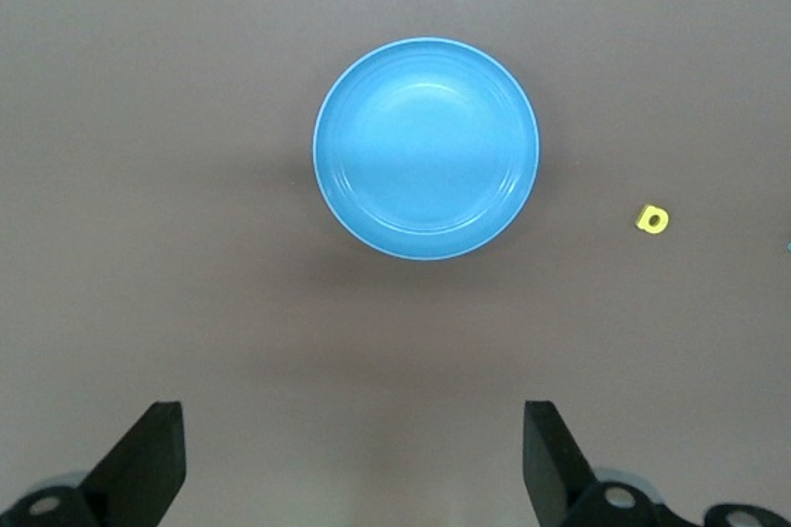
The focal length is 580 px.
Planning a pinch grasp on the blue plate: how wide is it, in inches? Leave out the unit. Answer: 7.7
